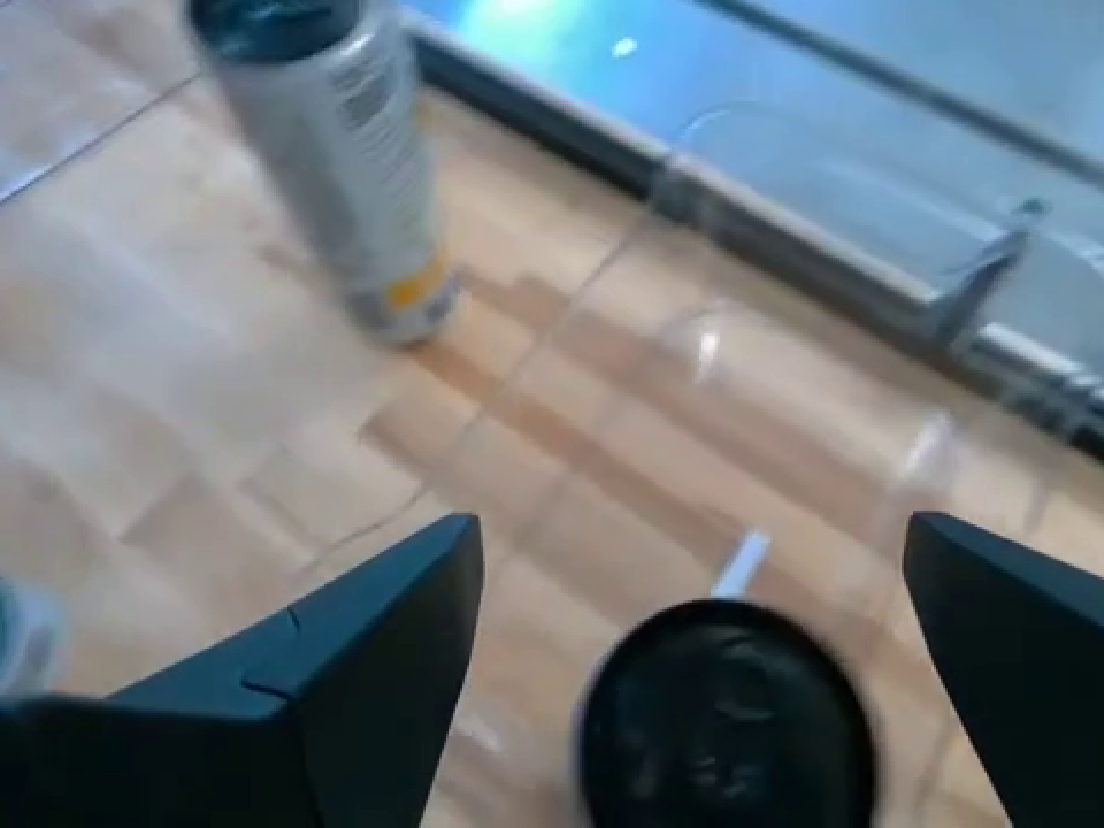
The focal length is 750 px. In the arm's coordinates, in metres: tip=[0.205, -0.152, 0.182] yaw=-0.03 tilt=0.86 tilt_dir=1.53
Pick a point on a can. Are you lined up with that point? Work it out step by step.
Can: pixel (309, 58)
Where the gripper would land if it went straight down: (658, 709)
Error right in the picture ≈ -0.106 m
Error up in the picture ≈ 0.158 m
Picture right, in the arm's axes = (cos(yaw), sin(yaw)) = (cos(-0.03), sin(-0.03)) = (1.000, -0.030)
Picture up, in the arm's axes = (-sin(yaw), cos(yaw)) = (0.030, 1.000)
Move = error right × picture right + error up × picture up = -0.106 × (1.000, -0.030) + 0.158 × (0.030, 1.000) = (-0.101, 0.161) m
Target = tip + move = (0.205, -0.152) + (-0.101, 0.161) = (0.104, 0.009) m
Length of the move = √((-0.101)² + 0.161²) = 0.190 m
Lined up (within 0.02 m)? 0.190 ≥ 0.02, so no
